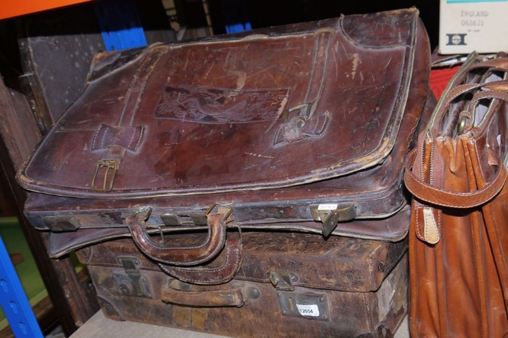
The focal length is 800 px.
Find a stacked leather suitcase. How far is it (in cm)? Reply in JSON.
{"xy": [246, 181], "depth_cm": 88.0}
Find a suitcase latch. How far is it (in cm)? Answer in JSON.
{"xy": [332, 214], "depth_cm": 83.4}
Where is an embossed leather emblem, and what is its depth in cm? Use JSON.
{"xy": [221, 105], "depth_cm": 97.8}
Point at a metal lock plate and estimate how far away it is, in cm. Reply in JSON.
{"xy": [304, 305], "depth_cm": 90.1}
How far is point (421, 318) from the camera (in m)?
0.84
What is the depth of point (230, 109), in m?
0.97
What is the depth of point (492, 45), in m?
1.05
